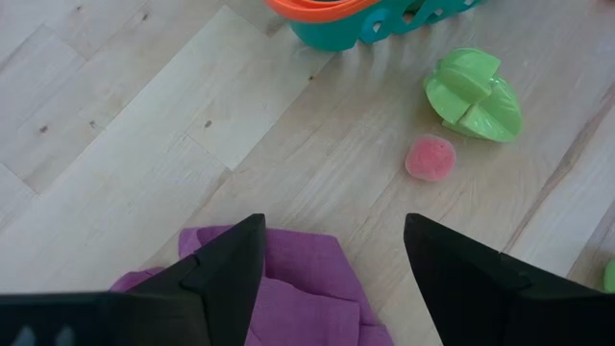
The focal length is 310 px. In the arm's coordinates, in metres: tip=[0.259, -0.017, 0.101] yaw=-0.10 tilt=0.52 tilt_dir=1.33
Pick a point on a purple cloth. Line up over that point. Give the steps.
Purple cloth: pixel (312, 310)
Spot straight below the gripper: (312, 230)
Offset right in the image ≈ -0.002 m
Offset up in the image ≈ -0.046 m
Image right, in the arm's axes = (cos(yaw), sin(yaw)) = (cos(-0.10), sin(-0.10)) = (0.995, -0.100)
Image up, in the arm's axes = (-sin(yaw), cos(yaw)) = (0.100, 0.995)
Move = offset right · image right + offset up · image up = -0.002 · (0.995, -0.100) + (-0.046) · (0.100, 0.995) = (-0.007, -0.046) m
Goal = tip + move = (0.259, -0.017) + (-0.007, -0.046) = (0.252, -0.063) m
Distance to move = √((-0.007)² + (-0.046)²) = 0.047 m
Lined up before moving (within 0.02 m)? 0.047 ≥ 0.02, so no
